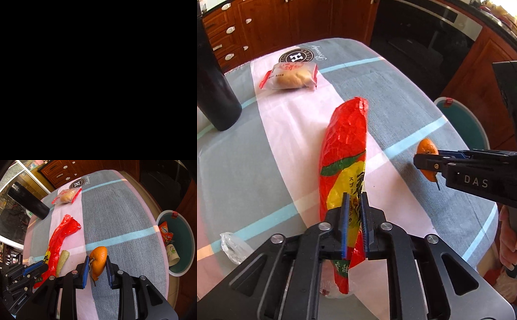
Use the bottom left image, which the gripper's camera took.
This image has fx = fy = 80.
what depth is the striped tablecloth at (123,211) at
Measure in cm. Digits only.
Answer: 16
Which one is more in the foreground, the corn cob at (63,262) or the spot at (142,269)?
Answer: spot at (142,269)
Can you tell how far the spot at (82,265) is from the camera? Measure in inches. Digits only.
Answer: 4
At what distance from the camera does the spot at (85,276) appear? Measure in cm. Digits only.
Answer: 8
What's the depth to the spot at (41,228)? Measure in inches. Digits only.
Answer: 10
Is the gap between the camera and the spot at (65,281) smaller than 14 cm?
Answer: yes
